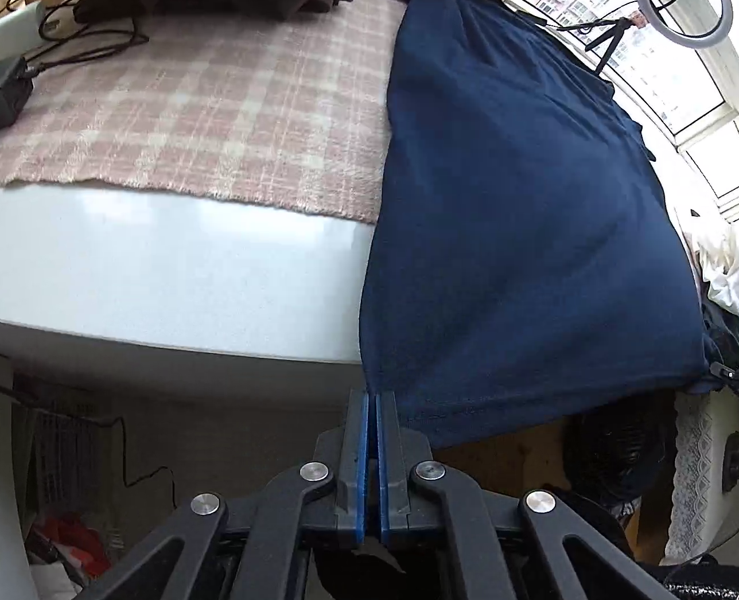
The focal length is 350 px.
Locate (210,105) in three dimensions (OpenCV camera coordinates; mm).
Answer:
(-103, -127, 188)

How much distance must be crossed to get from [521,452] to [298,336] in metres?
0.805

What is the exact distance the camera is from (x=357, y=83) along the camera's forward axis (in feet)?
0.792

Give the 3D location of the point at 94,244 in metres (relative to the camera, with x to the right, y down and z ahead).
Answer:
(-0.143, -0.030, 0.141)

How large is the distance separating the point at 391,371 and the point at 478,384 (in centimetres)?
4.4

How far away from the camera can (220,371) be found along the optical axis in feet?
0.590

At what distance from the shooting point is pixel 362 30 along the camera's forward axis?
274 mm

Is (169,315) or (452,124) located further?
(452,124)

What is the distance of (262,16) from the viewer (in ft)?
0.766

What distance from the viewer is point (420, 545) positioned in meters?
0.061

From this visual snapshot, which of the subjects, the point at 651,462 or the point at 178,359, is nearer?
the point at 178,359

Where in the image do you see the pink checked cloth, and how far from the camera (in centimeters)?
[195,103], 18.5 centimeters

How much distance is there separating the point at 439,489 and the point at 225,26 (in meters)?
0.340

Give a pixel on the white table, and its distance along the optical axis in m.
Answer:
(149,264), 0.151 m

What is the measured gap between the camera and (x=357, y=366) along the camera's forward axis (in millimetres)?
181

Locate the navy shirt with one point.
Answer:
(521, 205)

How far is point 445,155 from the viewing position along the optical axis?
0.738 feet

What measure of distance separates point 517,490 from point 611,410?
337 millimetres

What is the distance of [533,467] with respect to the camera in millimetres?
737

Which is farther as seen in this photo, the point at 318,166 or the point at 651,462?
the point at 651,462
